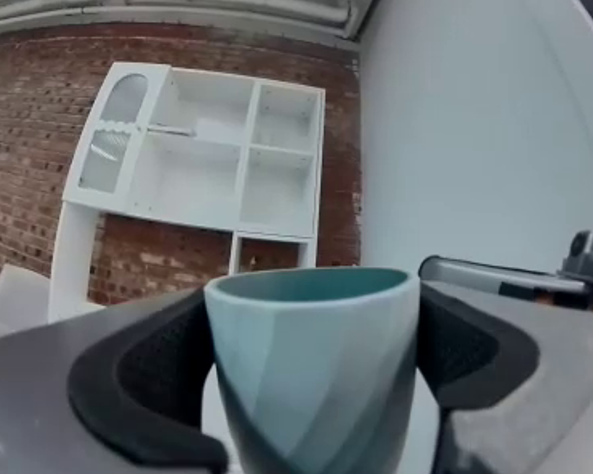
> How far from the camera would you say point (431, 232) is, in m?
Approximately 0.71 m.
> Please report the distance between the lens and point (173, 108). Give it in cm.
Around 95 cm.
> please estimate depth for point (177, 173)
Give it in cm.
The camera is 104 cm from point (177, 173).
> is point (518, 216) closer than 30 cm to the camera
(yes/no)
No.
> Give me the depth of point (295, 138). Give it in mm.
It's roughly 1128 mm from the lens.
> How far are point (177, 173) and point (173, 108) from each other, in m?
I get 0.31 m.
